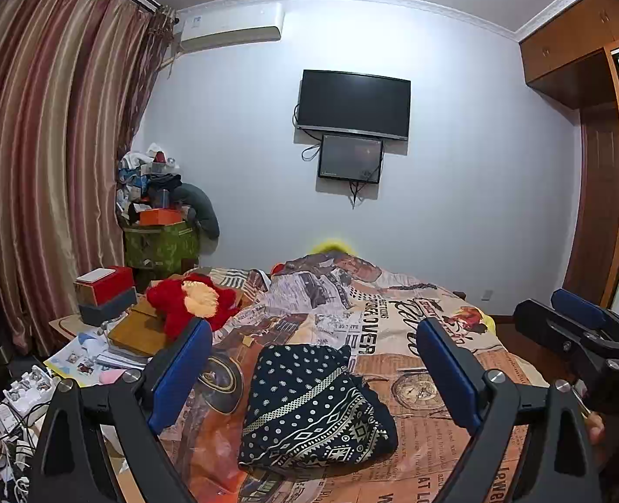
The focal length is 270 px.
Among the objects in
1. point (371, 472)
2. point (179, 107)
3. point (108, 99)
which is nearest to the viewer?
point (371, 472)

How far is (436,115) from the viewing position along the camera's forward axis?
5.012 feet

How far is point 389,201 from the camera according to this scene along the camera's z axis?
172.9 centimetres

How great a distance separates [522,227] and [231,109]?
2413mm

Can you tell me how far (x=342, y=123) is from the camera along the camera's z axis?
157.4 centimetres

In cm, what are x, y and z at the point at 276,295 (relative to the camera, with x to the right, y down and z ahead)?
(-10.7, 14.4, 86.7)

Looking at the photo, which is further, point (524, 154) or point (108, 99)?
point (524, 154)

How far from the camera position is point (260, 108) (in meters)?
1.672

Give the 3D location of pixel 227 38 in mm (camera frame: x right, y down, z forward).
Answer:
(-646, -1639, 1502)

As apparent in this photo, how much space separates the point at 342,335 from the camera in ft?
2.235

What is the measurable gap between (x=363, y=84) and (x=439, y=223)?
1.082 metres

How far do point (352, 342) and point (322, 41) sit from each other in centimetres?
193.8

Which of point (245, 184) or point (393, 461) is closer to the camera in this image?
point (393, 461)

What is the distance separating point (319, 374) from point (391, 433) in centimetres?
17.5

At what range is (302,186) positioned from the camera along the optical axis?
5.839ft

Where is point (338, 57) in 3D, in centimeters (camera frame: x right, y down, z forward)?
(19.9, -136.4, 150.8)

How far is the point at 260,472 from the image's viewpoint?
316mm

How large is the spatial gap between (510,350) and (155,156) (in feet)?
9.402

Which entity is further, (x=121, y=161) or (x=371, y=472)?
(x=121, y=161)

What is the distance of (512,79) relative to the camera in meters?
1.327

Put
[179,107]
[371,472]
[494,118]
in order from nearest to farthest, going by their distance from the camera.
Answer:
[371,472] → [494,118] → [179,107]

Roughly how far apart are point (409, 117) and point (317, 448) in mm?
1855

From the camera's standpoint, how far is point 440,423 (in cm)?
31.8
